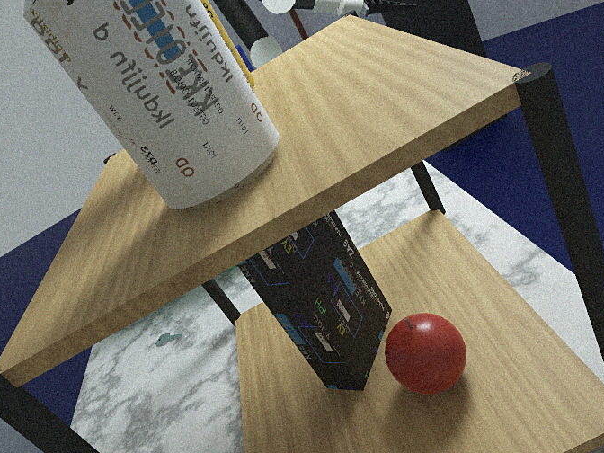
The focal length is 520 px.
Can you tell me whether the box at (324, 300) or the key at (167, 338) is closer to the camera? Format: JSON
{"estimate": "box"}
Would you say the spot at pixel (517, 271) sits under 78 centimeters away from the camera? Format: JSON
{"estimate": true}
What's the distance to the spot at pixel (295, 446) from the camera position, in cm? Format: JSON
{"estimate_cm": 43}
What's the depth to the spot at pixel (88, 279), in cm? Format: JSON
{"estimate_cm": 27}
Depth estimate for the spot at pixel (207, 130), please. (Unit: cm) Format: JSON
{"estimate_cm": 24}
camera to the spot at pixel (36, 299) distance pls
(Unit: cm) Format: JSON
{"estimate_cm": 29}
